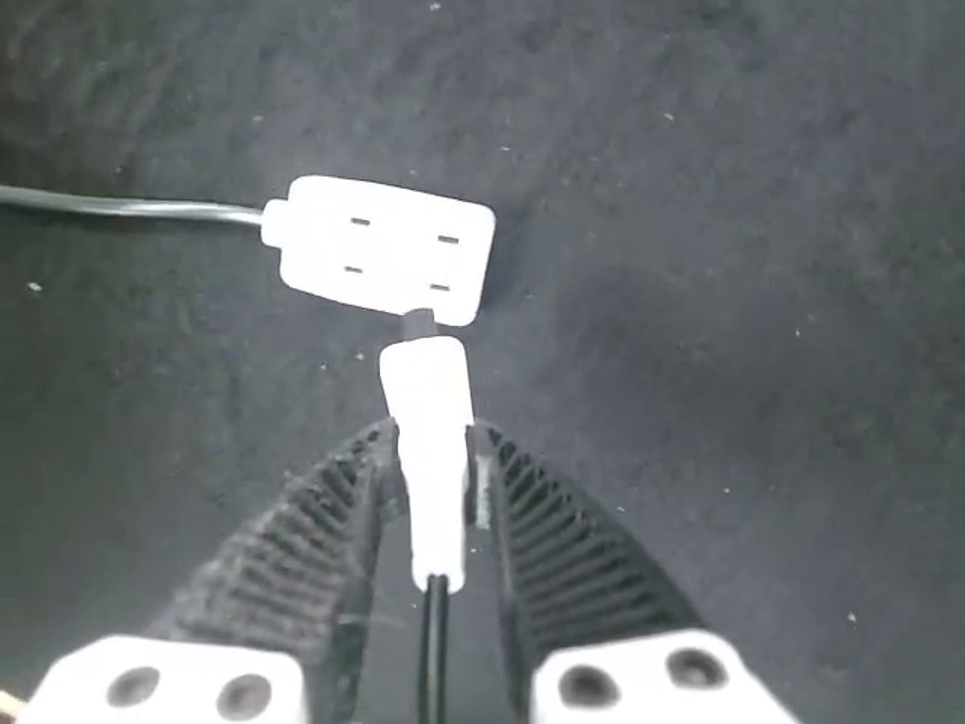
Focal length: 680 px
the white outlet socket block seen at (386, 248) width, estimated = 3.1 centimeters.
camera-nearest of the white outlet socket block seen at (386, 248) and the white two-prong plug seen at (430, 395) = The white two-prong plug.
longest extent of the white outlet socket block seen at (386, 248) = 5.8 centimeters.
